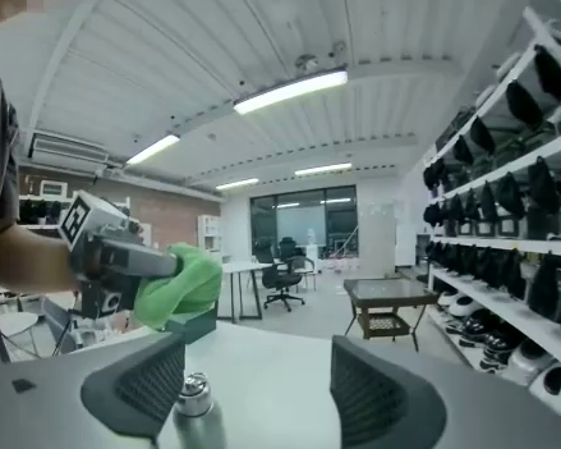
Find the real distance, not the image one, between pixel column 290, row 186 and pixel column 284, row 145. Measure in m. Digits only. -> 1.56
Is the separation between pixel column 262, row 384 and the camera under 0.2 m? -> No.
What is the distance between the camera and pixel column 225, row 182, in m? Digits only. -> 5.21
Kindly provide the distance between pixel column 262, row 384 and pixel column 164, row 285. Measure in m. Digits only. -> 0.36
